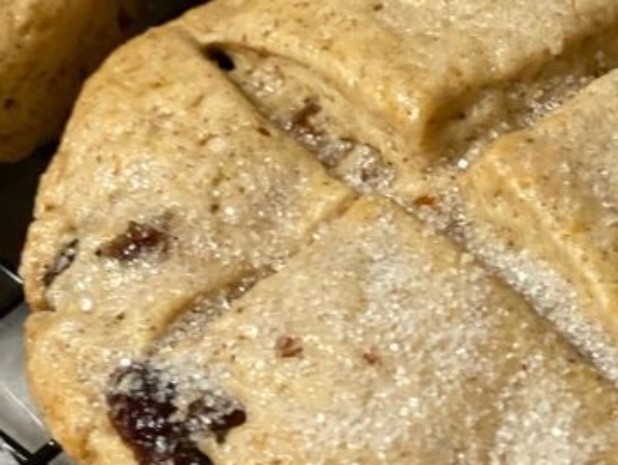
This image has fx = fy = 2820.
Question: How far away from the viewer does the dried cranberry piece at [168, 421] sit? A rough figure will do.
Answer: About 10 in.

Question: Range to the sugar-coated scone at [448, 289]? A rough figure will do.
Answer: About 10 in.

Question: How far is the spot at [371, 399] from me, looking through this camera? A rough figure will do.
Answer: About 10 in.

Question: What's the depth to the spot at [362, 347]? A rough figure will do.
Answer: About 10 in.

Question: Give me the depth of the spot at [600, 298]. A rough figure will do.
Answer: About 10 in.

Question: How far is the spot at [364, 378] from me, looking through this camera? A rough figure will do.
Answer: About 10 in.

